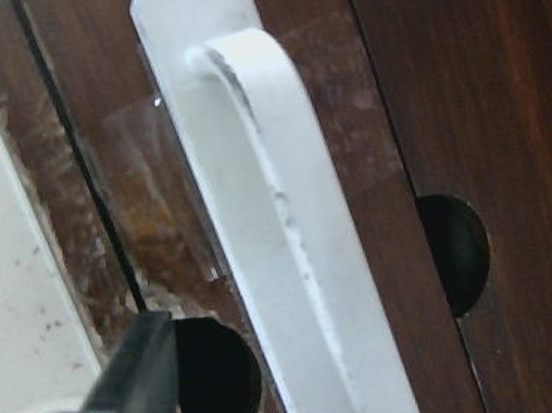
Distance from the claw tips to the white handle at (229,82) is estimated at 63 millimetres.
